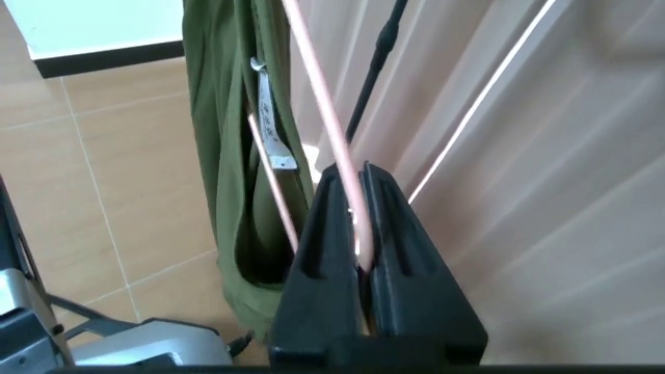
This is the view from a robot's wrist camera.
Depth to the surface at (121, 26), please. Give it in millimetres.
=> ~1526 millimetres.
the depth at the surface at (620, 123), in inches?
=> ~20.3 inches.
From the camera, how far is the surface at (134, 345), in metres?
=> ~0.764 metres.
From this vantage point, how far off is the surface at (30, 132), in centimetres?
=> ~133.5 centimetres.
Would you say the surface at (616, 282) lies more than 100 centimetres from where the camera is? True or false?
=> False.
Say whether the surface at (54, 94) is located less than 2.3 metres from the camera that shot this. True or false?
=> True.
